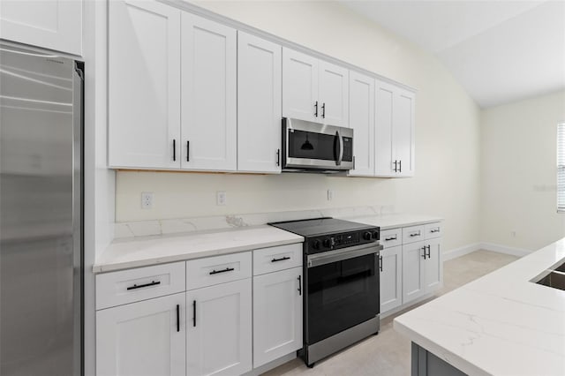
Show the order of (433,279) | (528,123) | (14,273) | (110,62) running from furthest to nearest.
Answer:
(528,123)
(433,279)
(110,62)
(14,273)

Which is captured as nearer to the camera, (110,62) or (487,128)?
(110,62)

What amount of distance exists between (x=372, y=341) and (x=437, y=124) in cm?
351

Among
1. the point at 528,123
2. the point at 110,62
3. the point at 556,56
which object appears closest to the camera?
the point at 110,62

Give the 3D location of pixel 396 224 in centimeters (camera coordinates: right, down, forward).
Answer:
(112, 36, 254)

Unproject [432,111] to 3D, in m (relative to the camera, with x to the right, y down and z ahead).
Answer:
(2.36, -1.21, 4.09)

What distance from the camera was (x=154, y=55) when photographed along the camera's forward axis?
1673 mm

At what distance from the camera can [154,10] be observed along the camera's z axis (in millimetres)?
1669

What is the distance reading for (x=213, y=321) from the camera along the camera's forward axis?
5.12 ft

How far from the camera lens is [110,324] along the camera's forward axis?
1298mm

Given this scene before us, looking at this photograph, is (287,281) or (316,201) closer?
(287,281)

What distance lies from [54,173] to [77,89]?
0.41 meters

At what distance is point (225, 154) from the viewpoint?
192 centimetres

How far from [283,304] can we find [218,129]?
4.37 ft

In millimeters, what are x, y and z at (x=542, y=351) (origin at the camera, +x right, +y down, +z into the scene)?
(624, 393, 622)

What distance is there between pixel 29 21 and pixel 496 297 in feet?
7.25

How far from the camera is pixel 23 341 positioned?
3.44 feet

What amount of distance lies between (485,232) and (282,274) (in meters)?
5.16

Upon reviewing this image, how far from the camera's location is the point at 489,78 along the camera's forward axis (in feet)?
14.1

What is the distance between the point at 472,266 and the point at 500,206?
163 cm

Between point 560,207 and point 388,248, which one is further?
point 560,207

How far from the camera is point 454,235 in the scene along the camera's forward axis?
4.52 meters

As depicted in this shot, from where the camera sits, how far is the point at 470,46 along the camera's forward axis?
12.6ft
